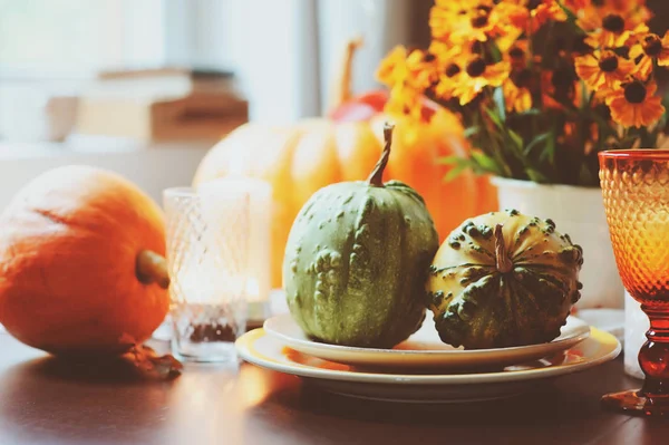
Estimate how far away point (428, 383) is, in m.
0.95
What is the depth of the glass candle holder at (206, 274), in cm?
114.7
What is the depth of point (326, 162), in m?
1.54
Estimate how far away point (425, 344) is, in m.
0.95
